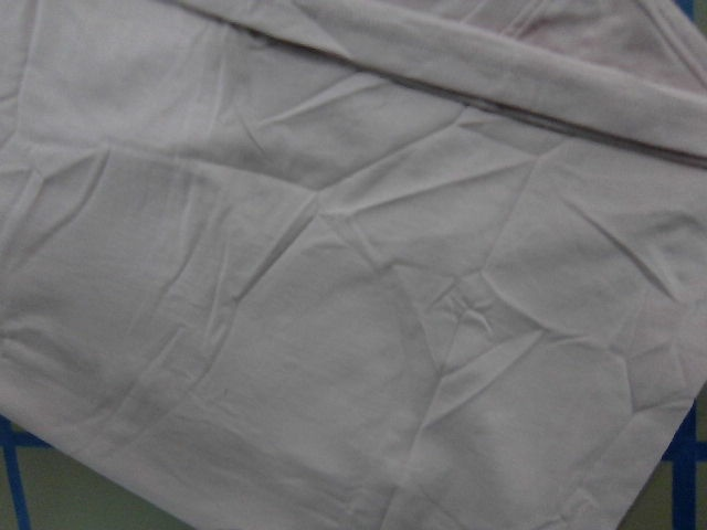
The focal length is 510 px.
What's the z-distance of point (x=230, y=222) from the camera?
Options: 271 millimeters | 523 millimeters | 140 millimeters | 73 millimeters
271 millimeters
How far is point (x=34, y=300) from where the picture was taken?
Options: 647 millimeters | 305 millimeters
305 millimeters
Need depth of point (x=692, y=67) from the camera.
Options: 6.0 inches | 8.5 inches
8.5 inches
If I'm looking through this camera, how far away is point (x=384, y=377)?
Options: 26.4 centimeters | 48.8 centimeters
26.4 centimeters
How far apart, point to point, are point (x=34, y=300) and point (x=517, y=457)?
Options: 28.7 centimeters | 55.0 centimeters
28.7 centimeters
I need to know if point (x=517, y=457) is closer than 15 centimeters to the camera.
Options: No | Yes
No
